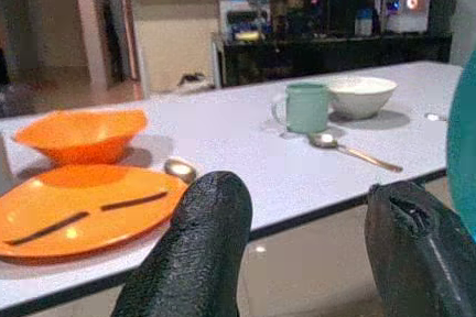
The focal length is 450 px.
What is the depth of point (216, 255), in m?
0.068
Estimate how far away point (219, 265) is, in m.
0.067
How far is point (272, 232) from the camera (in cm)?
44.7
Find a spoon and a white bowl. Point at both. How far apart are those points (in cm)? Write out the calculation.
Spoon: at (324, 140), depth ≈ 67.1 cm
White bowl: at (358, 98), depth ≈ 75.7 cm
Gap across the image ≈ 10.0 cm
Depth gap = 75.7 - 67.1 = 8.6 cm
Distance = sqrt(gap across the image^2 + depth gap^2) = sqrt(10.0^2 + 8.6^2) = 13.2 cm
